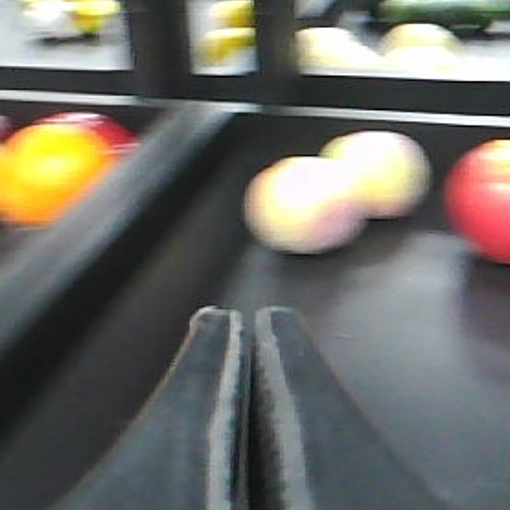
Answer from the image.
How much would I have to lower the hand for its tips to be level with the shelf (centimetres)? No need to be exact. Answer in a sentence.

To bring its tips level with the shelf, the hand must descend 28cm.

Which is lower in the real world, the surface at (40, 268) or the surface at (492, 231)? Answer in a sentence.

The one that's lower is the surface at (492, 231).

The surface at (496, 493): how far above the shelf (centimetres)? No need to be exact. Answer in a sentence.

The surface at (496, 493) is 0cm above the shelf.

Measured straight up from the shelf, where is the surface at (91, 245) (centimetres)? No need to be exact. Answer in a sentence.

The surface at (91, 245) is 7cm above the shelf.

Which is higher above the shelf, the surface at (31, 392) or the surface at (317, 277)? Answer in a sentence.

Of the surface at (31, 392) and the surface at (317, 277), the surface at (31, 392) is higher.

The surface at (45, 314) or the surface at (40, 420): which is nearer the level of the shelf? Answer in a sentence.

The one that's lower is the surface at (40, 420).

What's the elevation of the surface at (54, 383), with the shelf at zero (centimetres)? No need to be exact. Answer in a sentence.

Relative to the shelf, the height of the surface at (54, 383) is 2cm.

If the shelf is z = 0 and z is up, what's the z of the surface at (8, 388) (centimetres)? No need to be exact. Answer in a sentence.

Measured up from the shelf, the surface at (8, 388) is at 5cm.

